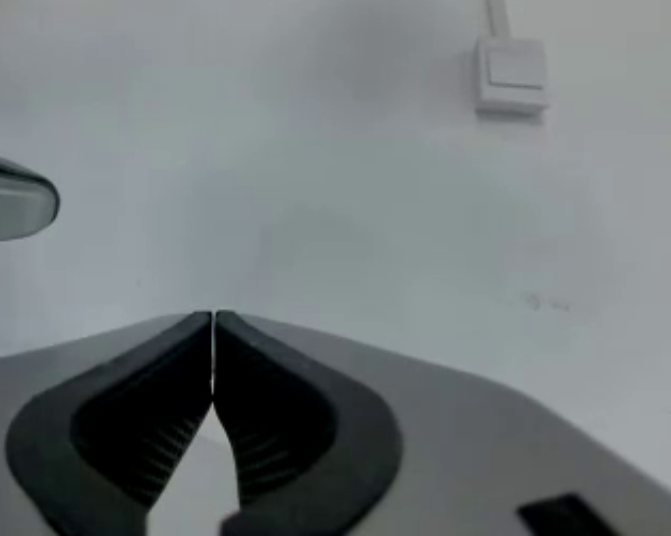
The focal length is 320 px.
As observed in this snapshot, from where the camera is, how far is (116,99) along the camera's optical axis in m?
0.473

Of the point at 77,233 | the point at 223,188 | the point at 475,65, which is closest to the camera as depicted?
the point at 475,65

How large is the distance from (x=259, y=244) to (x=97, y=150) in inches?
15.94

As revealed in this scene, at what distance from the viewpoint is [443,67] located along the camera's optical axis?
1.274ft

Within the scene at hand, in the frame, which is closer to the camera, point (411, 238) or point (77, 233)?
point (411, 238)

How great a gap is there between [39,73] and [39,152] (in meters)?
0.265

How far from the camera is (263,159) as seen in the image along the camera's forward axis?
1.438 ft

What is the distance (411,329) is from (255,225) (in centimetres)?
24.6

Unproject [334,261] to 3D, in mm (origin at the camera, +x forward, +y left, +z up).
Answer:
(440, 1, 8)

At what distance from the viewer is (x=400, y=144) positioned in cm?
41.0

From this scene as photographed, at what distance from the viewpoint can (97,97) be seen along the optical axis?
48.1cm

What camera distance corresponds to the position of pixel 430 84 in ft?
1.292

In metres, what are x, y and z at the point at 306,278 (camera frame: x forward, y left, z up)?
(0.448, 0.037, -0.015)

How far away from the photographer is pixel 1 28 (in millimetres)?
545

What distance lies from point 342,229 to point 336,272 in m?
0.056

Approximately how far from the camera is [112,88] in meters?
0.472

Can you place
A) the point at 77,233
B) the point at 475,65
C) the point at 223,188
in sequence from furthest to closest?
the point at 77,233
the point at 223,188
the point at 475,65

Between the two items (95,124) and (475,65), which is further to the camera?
(95,124)

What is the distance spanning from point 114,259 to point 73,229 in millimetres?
142

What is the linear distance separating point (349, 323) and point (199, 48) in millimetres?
504

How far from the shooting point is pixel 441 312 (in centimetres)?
42.7

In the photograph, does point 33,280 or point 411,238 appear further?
point 33,280

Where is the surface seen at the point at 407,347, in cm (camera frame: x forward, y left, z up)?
(43.8, -9.0, -9.9)
